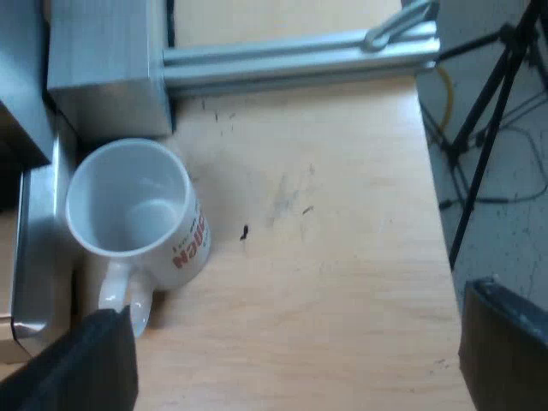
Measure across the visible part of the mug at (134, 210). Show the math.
Real size ≈ 11.5 cm
Edge pixels: (119, 140), (152, 292)
Apparent size = √((152 - 119)² + (292 - 140)²) = 156 px
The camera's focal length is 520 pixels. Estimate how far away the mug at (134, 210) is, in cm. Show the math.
Distance = focal length · real size / apparent size = 520 · 11.5 / 156 = 38.3 cm
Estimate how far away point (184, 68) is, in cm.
45.4
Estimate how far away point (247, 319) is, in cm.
40.4
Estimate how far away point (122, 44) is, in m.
0.405
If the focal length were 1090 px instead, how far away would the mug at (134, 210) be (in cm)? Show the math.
Distance = focal length · real size / apparent size = 1090 · 11.5 / 156 = 80.4 cm
